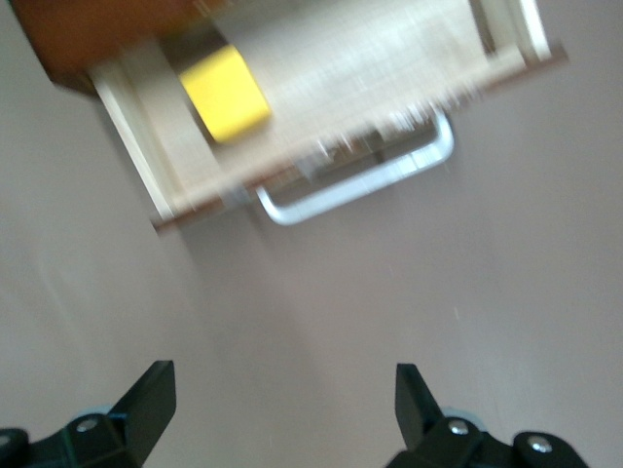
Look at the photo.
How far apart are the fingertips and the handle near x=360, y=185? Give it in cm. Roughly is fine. 18
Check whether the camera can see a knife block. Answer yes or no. No
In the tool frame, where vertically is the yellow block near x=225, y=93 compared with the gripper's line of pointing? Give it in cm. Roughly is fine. up: 15
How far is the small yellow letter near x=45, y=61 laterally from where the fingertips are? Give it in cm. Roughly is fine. Can't see any small yellow letter
